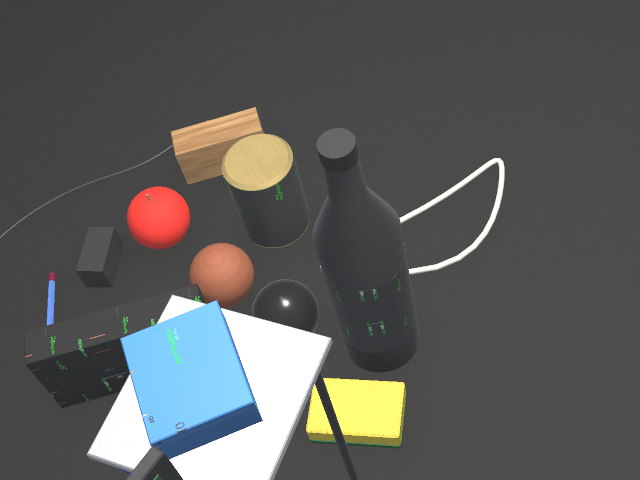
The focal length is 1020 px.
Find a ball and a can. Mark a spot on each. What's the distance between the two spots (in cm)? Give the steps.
Ball: pixel (222, 274), depth ≈ 101.5 cm
Can: pixel (266, 190), depth ≈ 101.3 cm
Gap across the image ≈ 9.5 cm
Depth gap = 101.5 − 101.3 = 0.2 cm
Total distance = √(gap across the image² + depth gap²) = √(9.5² + 0.2²) = 9.5 cm
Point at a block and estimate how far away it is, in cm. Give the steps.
Pixel: (100, 257)
Edges: (91, 286), (107, 227)
Size in the image = √((107 − 91)² + (286 − 227)²) = 61 px
True size ≈ 6.7 cm
Distance = focal length × true size / size in the image = 1020 × 6.7 / 61 = 112.0 cm
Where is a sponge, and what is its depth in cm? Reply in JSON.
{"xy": [360, 413], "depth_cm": 94.1}
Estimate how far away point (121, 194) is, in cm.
117.8
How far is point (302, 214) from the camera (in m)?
1.08
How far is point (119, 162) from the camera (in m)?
1.21
